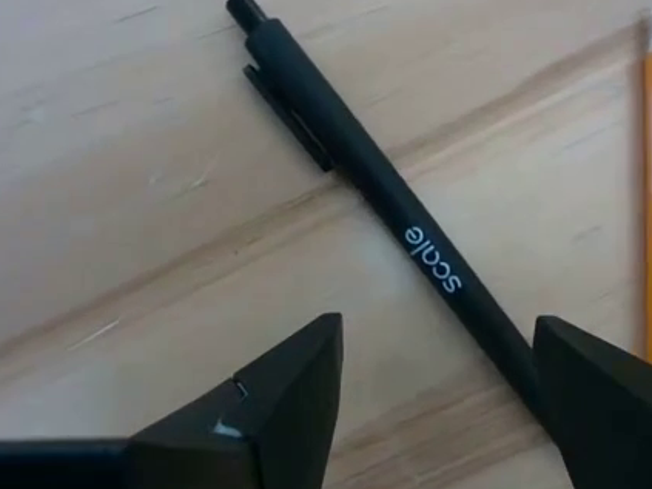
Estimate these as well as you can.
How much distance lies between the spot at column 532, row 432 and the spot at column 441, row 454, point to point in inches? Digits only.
1.0
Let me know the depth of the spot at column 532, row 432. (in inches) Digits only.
4.9
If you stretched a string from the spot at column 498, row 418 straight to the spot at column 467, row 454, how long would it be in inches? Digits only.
0.5
